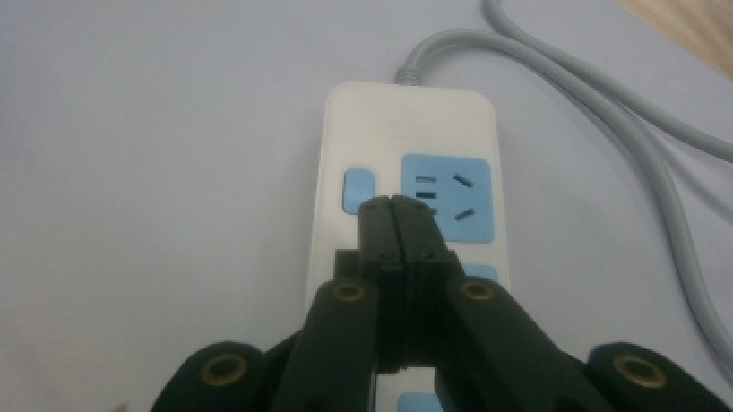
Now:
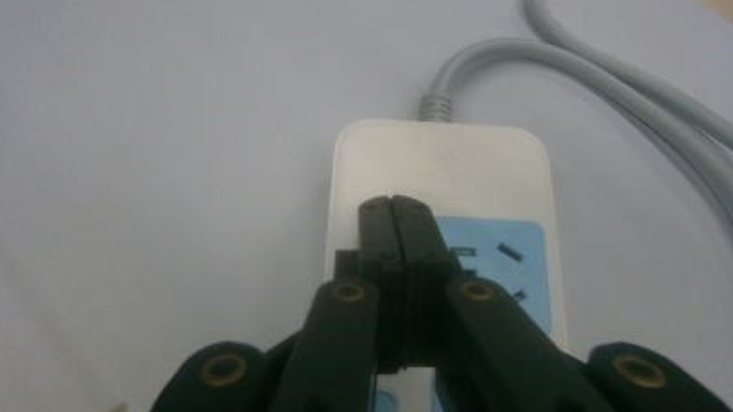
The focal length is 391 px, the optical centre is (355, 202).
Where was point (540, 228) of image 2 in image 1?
[487, 163]
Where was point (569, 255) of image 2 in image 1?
[516, 200]
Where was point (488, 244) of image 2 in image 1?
[446, 175]
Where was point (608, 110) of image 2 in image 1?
[550, 89]
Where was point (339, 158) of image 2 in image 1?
[329, 110]
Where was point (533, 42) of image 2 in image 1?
[488, 33]
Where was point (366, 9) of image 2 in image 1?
[352, 5]
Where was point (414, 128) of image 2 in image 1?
[389, 88]
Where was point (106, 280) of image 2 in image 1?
[130, 213]
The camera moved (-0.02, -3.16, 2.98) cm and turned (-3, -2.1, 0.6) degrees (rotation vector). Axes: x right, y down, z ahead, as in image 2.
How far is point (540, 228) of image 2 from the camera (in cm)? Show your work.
Match in image 1: (487, 163)
Lens distortion: small
Without the rotation = (487, 163) rotated by (3, 2.1, -0.6) degrees = (504, 140)
Parallax in y = 140 - 228 = -88 px
Pixels from centre = 140 - 202 = -62 px
Depth = (focal length * move down - pixels from centre * move ahead) / parallax = (391 * (-3.16) - (-62) * 2.98) / (-88) = (-1235.56 - (-184.76)) / (-88) = -1050.8 / (-88) = 11.9 cm
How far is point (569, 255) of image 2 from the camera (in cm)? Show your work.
Match in image 1: (516, 200)
Lens distortion: small
Without the rotation = (516, 200) rotated by (3, 2.1, -0.6) degrees = (533, 178)
Parallax in y = 178 - 255 = -77 px
Pixels from centre = 178 - 202 = -24 px
Depth = (focal length * move down - pixels from centre * move ahead) / parallax = (391 * (-3.16) - (-24) * 2.98) / (-77) = (-1235.56 - (-71.52)) / (-77) = -1164.04 / (-77) = 15.1 cm
